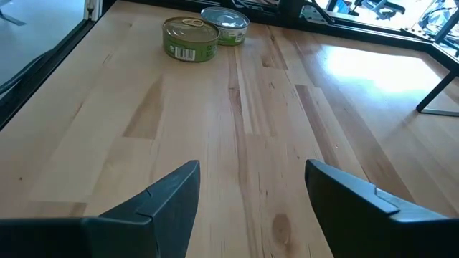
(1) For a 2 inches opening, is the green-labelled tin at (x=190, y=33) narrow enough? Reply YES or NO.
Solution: NO
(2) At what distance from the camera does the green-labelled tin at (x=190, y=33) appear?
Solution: approx. 34.1 centimeters
